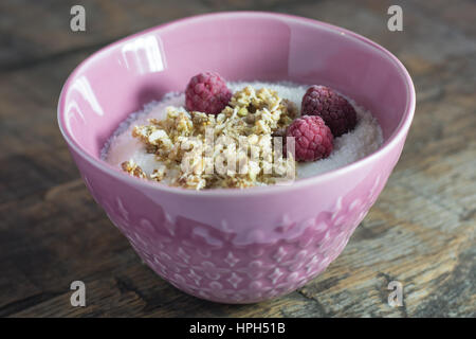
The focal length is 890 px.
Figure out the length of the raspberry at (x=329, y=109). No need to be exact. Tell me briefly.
Probably 23 mm.
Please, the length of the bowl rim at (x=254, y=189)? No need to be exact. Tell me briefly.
Maybe 121 mm.
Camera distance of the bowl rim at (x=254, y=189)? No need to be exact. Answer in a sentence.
It's roughly 279 mm from the lens.
